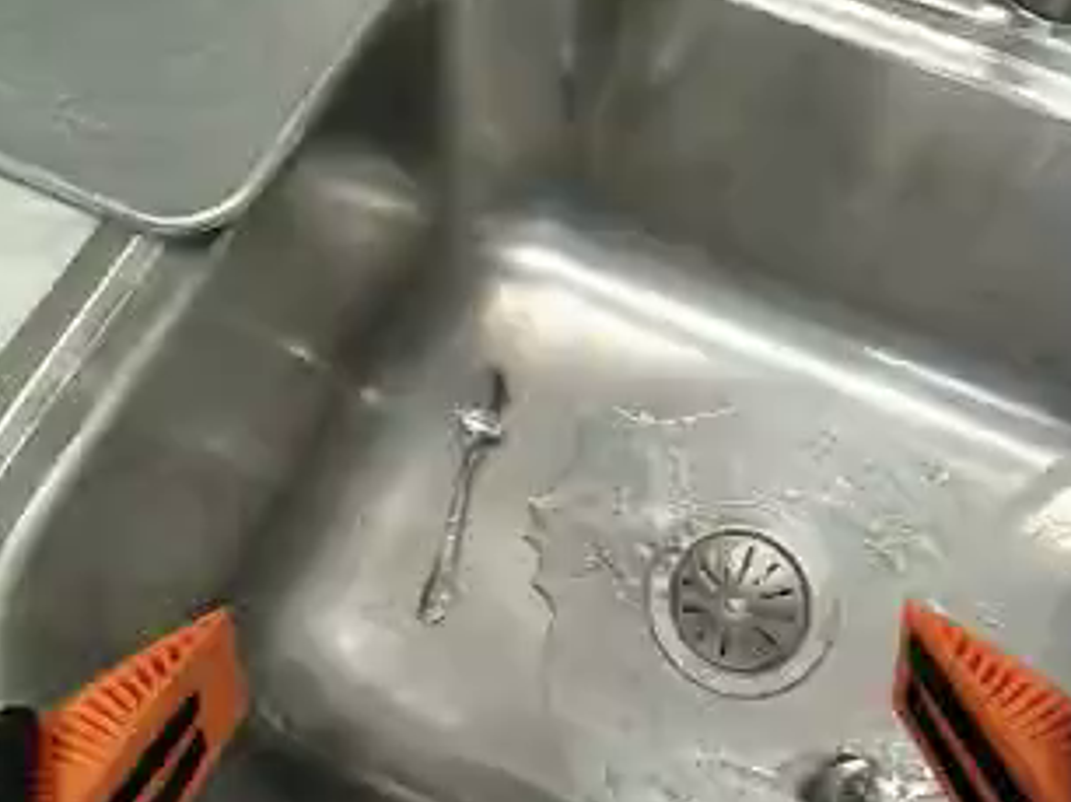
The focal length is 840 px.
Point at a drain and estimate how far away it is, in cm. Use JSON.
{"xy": [733, 611], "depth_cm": 50.1}
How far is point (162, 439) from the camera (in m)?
0.33
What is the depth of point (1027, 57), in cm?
36.2
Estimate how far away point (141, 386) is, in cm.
31.2
